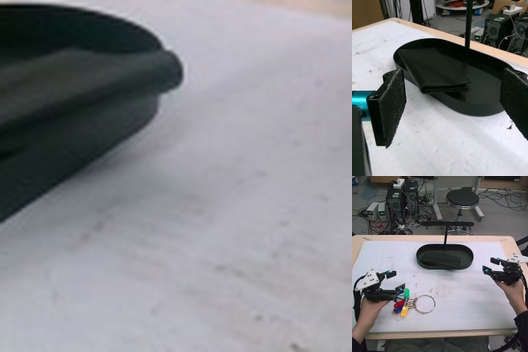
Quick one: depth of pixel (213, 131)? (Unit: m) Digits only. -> 0.423
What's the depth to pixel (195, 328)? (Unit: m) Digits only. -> 0.279
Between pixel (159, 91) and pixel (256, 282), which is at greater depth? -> pixel (159, 91)
